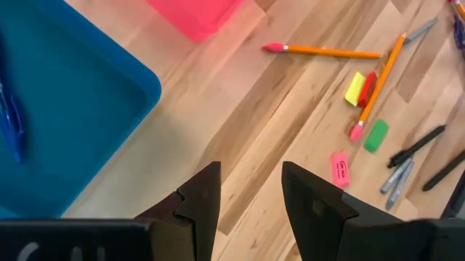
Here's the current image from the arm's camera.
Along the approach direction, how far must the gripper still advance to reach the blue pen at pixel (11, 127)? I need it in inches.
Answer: 4.1 in
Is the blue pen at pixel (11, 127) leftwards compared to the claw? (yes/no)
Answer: yes
